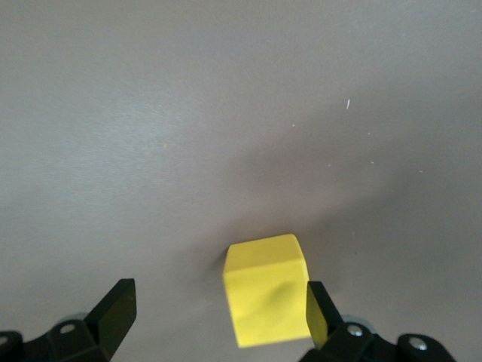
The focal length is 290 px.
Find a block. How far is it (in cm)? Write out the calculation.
Position in the image: (265, 274)
Edges: (259, 240), (277, 341)
Size in the image = sqrt((277 - 259)^2 + (341 - 240)^2) = 103 px
Physical size: about 6.5 cm
Distance = focal length * physical size / size in the image = 290 * 6.5 / 103 = 18.3 cm
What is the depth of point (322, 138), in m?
0.203
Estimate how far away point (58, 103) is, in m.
0.207
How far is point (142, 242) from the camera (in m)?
0.220
